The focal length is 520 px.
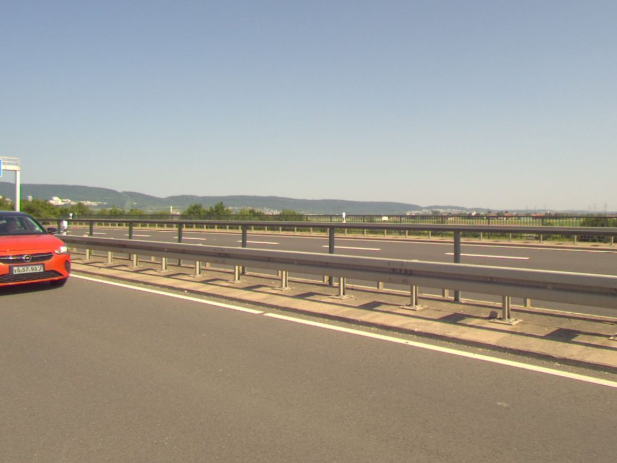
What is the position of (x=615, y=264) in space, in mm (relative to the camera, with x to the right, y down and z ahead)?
(8595, 911, 13856)

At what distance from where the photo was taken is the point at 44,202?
79.9m

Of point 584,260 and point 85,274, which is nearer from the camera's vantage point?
point 85,274

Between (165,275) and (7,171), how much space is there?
6464cm

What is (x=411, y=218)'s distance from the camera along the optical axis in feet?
84.2

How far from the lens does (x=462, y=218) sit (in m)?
23.4

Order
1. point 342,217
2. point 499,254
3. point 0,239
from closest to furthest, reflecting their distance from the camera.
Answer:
point 0,239, point 499,254, point 342,217

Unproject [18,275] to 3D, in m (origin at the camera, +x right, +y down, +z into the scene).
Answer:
(-6.14, 0.89, 12.18)

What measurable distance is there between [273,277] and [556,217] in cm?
1302

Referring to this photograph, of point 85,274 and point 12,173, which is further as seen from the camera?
point 12,173

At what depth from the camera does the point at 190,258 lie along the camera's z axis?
1018 cm

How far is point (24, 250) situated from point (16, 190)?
207 ft

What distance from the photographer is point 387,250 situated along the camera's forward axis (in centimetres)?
2020

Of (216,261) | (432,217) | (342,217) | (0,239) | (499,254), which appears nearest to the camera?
(216,261)

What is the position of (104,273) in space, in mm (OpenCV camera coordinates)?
(-4412, 862, 12258)

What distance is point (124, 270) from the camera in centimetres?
1267

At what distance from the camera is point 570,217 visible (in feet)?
64.8

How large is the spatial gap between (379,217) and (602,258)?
13.0 m

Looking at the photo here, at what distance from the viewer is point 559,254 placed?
17.0 meters

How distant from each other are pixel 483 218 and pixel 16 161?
61989 millimetres

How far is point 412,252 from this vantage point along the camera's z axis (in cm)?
1924

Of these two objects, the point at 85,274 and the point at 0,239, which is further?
the point at 85,274

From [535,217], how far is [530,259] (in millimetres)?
5888
